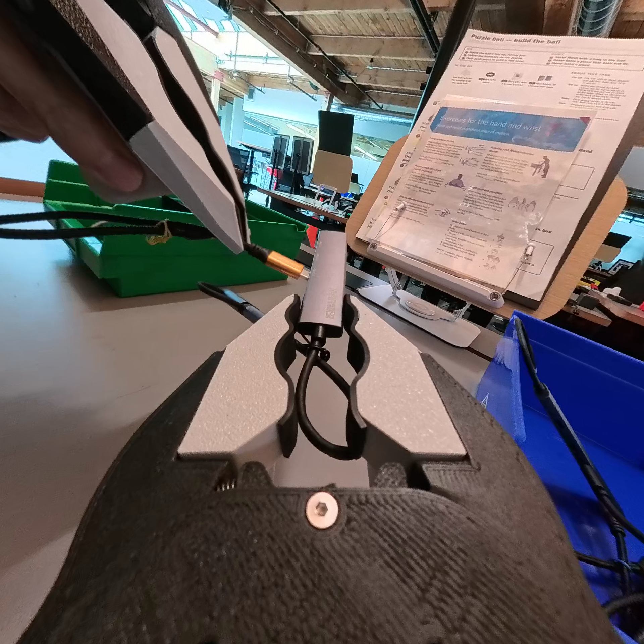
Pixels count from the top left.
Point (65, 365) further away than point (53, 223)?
no

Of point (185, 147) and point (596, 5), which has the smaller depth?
The closer one is point (185, 147).

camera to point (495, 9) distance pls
Around 3.342 metres.

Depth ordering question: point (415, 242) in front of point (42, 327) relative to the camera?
no

